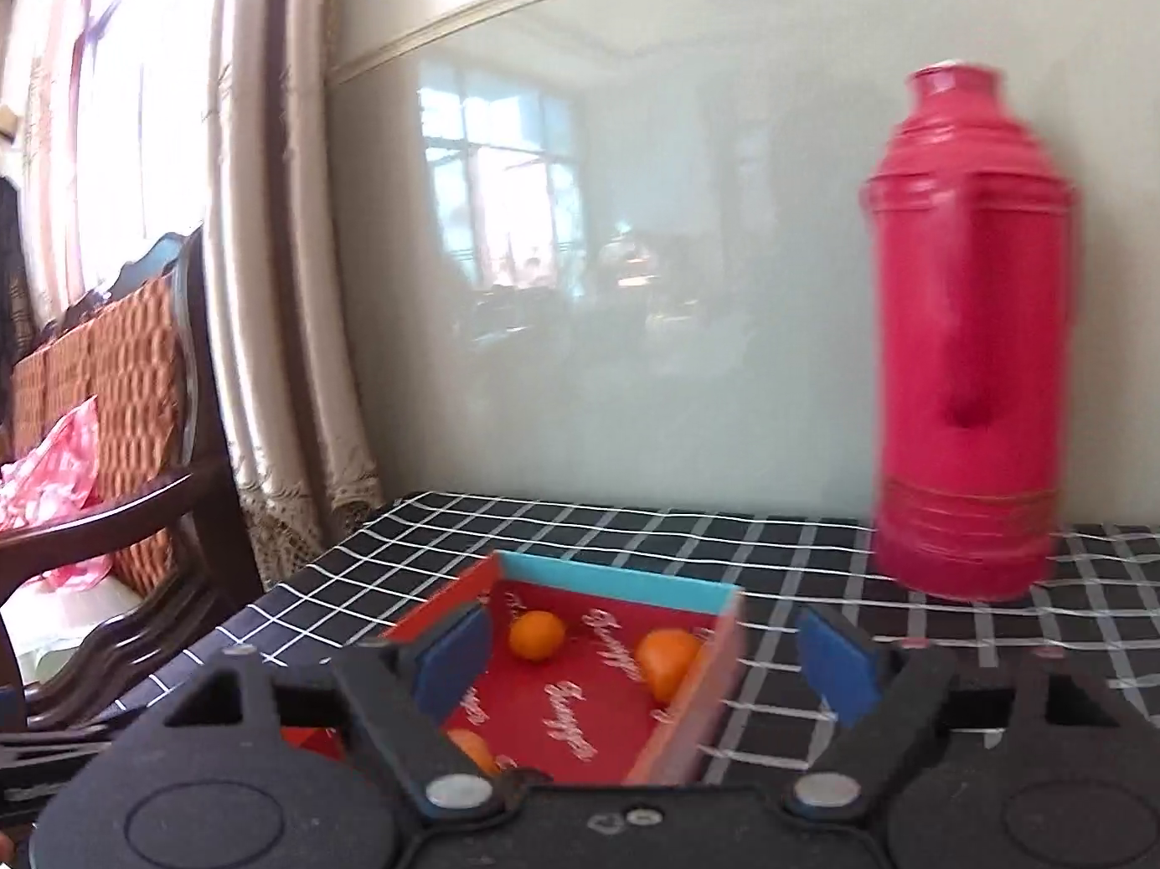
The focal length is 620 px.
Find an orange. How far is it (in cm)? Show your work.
Location: (662, 655)
Edge pixels: (648, 686), (679, 628)
Span in pixels = sqrt((679 - 648)^2 + (686 - 628)^2) = 66 px
True span: about 3.6 cm
Distance = focal length * true span / span in pixels = 620 * 3.6 / 66 = 33.8 cm
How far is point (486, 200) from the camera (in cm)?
59.4
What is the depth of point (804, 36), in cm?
43.3
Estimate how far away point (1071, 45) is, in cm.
34.3
